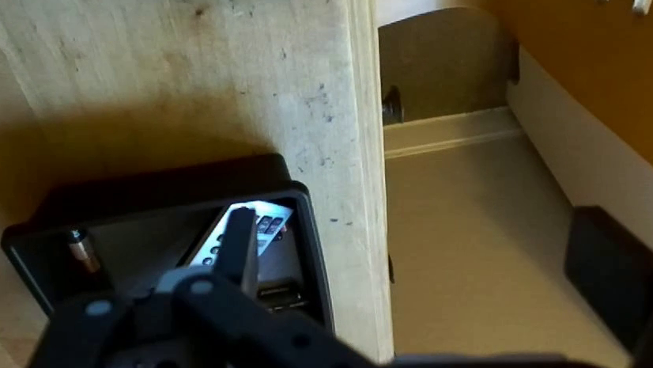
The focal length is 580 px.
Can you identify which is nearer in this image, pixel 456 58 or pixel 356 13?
pixel 356 13

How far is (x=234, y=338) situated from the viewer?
3.73 inches

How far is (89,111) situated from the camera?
0.304 metres

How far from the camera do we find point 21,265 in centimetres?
29.7

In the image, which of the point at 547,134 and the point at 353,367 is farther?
the point at 547,134

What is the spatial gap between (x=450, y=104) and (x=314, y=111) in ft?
3.286

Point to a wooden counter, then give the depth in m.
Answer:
(177, 42), 0.286 m

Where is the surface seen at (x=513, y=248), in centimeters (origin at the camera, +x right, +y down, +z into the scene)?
(33.0, 11.4, 104.5)

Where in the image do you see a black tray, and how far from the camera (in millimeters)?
(161, 190), 319 millimeters

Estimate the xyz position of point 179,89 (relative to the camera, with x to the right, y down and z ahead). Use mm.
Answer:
(-79, -51, 304)

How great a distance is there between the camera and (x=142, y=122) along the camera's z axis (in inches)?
12.38

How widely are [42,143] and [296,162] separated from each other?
14.4 cm

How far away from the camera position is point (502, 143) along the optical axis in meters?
1.270

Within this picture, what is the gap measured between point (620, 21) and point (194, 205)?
38.9 centimetres

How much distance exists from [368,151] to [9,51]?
0.206m

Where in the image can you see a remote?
[273, 216]

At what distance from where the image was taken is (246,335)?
9.5 cm

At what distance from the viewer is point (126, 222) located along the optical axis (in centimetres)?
33.9

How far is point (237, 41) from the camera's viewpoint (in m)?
0.291

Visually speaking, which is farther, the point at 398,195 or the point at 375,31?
the point at 398,195
